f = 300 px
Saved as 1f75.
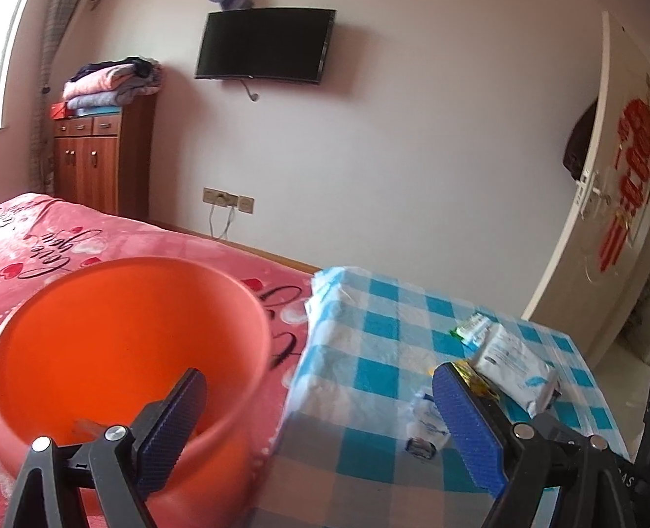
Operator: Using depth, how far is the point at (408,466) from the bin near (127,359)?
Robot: 11.8 in.
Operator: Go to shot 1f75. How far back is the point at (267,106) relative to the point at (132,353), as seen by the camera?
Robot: 46.6 in.
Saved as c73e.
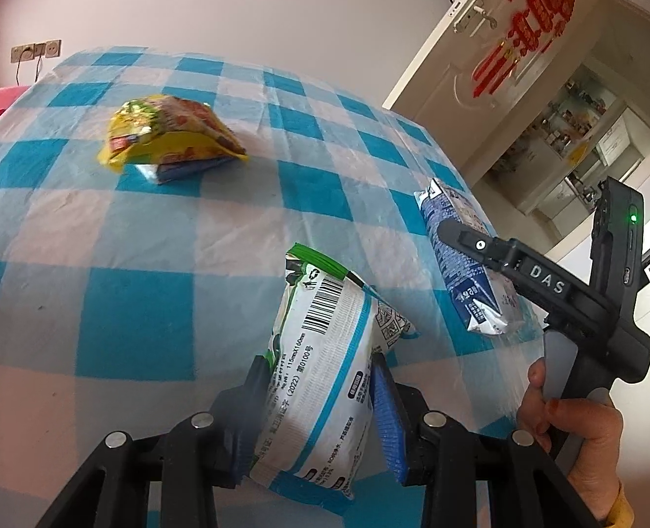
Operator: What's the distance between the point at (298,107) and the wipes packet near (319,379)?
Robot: 12.2 in.
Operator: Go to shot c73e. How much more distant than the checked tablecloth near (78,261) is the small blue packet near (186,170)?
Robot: 2.3 in.
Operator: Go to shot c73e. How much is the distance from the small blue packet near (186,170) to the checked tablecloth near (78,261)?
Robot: 3.5 in.
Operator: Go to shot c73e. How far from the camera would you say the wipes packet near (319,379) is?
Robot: 4.0 in.
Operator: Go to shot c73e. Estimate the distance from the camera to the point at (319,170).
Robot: 9.8 in.
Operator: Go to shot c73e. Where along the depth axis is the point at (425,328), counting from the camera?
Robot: 7.7 in.
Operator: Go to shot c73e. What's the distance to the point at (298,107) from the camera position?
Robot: 12.4 in.
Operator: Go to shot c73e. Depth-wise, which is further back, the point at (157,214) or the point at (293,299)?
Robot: The point at (157,214).
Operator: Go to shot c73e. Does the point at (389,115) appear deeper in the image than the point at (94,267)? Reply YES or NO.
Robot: YES.
